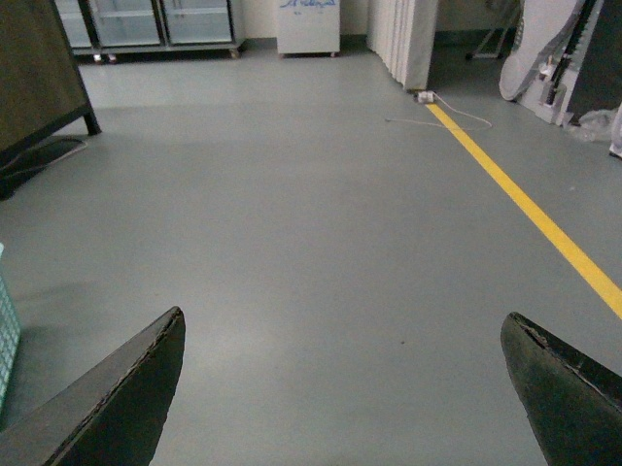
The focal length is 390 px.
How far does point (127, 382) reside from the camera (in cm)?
7.2

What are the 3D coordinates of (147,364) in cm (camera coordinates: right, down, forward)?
(-3.3, 2.6, 7.8)

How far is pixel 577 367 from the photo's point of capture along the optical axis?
0.076 meters

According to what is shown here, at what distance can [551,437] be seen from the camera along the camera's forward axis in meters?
0.081

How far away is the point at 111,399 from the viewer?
68 millimetres

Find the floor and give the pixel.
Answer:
(311, 194)

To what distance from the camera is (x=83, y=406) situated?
65 mm

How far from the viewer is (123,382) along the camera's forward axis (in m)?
0.072

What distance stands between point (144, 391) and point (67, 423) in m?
0.017

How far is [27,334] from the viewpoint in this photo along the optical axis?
801 millimetres

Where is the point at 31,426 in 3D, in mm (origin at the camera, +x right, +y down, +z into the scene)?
(-45, 30, 62)

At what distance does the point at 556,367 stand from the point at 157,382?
8.4 centimetres

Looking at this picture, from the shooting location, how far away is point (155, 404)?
83 millimetres
